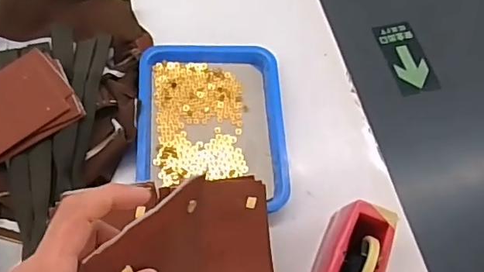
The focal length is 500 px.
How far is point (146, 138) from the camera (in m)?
0.760
